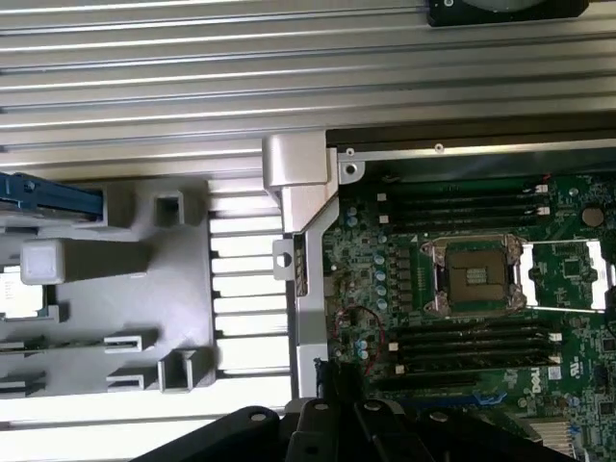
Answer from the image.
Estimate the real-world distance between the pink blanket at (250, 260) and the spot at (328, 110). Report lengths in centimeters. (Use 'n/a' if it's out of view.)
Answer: n/a
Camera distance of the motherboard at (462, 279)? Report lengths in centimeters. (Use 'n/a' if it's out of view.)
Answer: 35.5 cm
